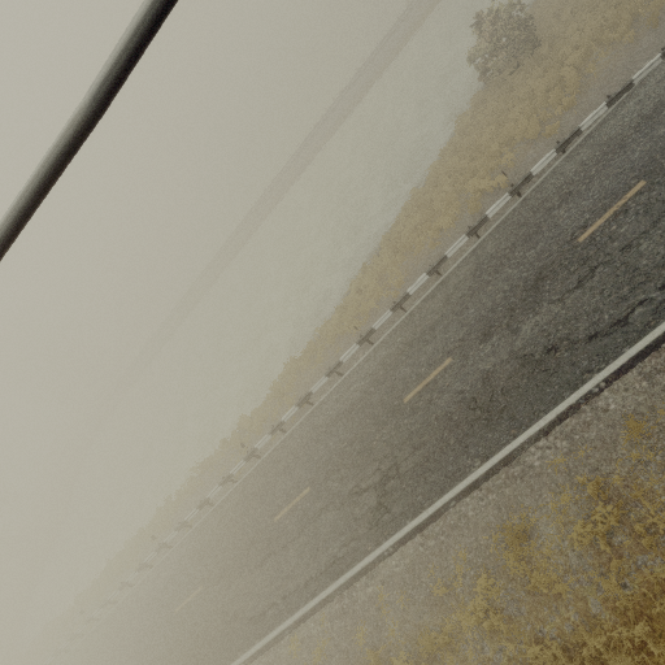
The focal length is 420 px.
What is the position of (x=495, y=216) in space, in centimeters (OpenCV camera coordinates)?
(631, -454, 1611)

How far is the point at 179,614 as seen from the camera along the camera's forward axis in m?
18.8

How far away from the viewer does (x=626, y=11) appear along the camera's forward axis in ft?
51.5

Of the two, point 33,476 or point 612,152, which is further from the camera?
point 33,476

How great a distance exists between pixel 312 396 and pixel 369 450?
18.1 ft

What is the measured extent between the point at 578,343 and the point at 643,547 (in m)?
4.74

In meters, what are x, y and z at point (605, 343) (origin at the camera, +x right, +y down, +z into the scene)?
(6.82, 0.26, 10.52)

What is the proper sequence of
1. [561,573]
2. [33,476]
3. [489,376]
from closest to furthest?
1. [561,573]
2. [489,376]
3. [33,476]

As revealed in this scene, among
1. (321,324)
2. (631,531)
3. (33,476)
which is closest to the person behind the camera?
(631,531)

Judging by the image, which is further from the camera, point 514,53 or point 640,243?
point 514,53

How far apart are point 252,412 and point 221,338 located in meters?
15.1

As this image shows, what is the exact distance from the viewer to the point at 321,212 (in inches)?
1276

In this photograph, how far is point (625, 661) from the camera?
7.56 metres

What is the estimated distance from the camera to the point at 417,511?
12347 mm

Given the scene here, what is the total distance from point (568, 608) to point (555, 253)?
30.3ft

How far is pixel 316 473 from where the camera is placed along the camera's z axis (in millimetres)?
16385

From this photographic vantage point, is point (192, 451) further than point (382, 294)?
Yes

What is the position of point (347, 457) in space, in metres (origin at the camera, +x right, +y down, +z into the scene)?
(0.53, 4.59, 15.48)

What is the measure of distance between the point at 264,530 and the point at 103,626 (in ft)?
50.5

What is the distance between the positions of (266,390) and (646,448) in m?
18.7

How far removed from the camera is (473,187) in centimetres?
1736
